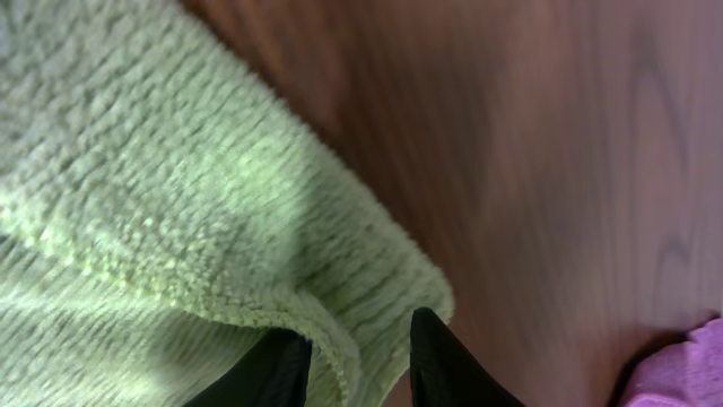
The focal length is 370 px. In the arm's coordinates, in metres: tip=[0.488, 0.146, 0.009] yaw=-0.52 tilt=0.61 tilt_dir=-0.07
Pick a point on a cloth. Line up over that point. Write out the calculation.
Cloth: pixel (197, 233)
Spot straight below the gripper: (332, 315)
Offset right in the picture ~ -0.035 m
Offset up in the picture ~ 0.028 m
Picture right, in the arm's axes = (cos(yaw), sin(yaw)) = (cos(-0.52), sin(-0.52)) = (0.868, -0.497)
Picture up, in the arm's axes = (-sin(yaw), cos(yaw)) = (0.497, 0.868)
Move = offset right * picture right + offset up * picture up = -0.035 * (0.868, -0.497) + 0.028 * (0.497, 0.868) = (-0.016, 0.042) m
New position = tip + move = (0.488, 0.146) + (-0.016, 0.042) = (0.472, 0.188) m
Distance to move = sqrt((-0.016)**2 + 0.042**2) = 0.045 m
Lined up before moving (within 0.02 m)? 0.045 >= 0.02, so no
